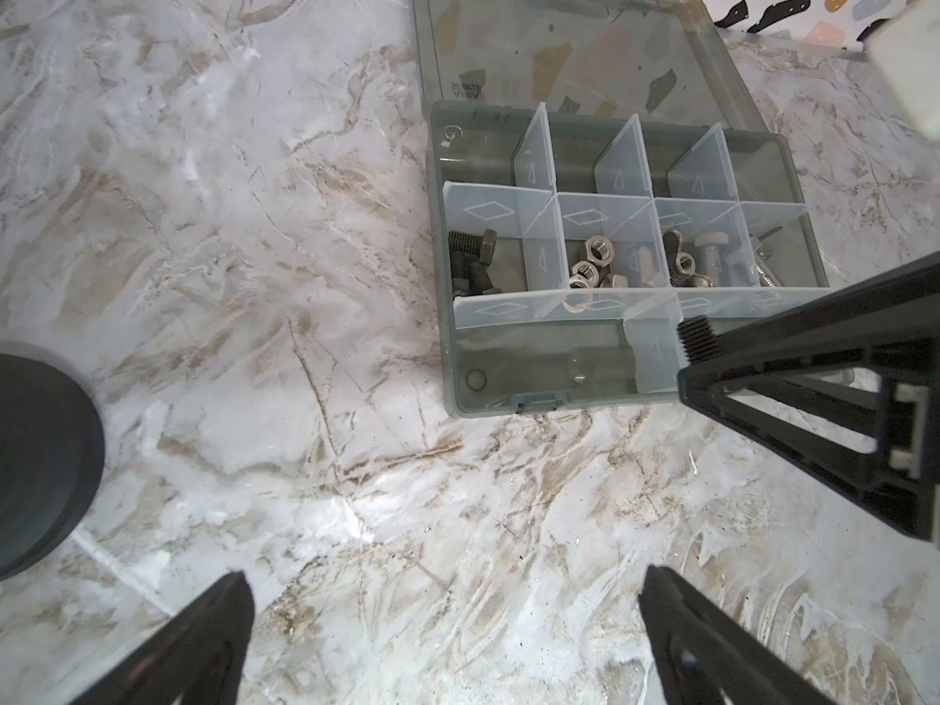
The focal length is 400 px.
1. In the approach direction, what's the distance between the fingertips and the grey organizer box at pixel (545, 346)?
about 0.205m
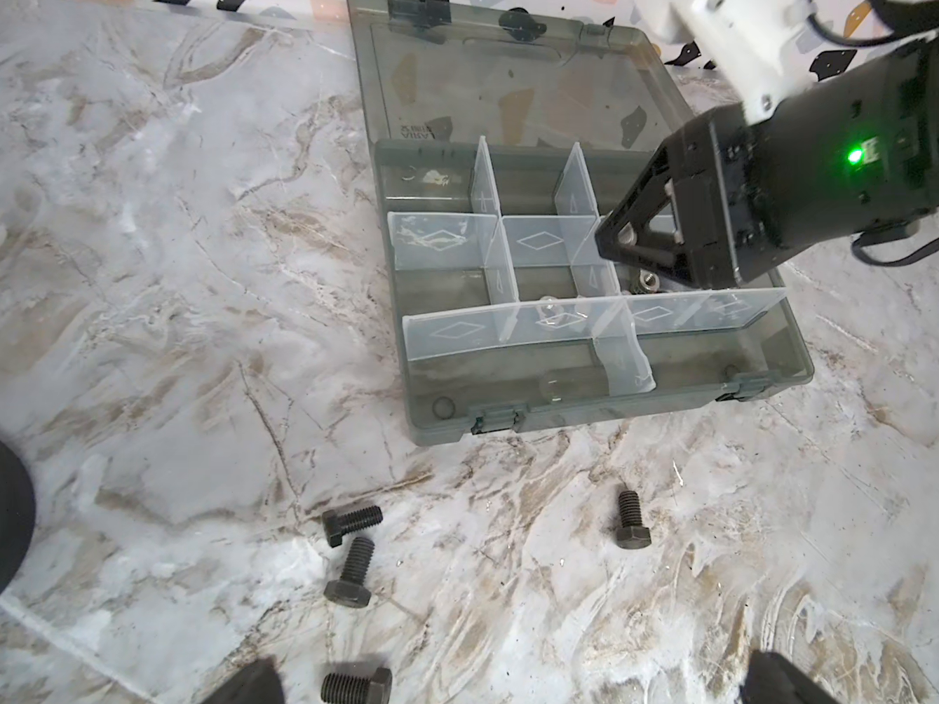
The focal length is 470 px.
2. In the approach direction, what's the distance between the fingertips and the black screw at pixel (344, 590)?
about 0.123m
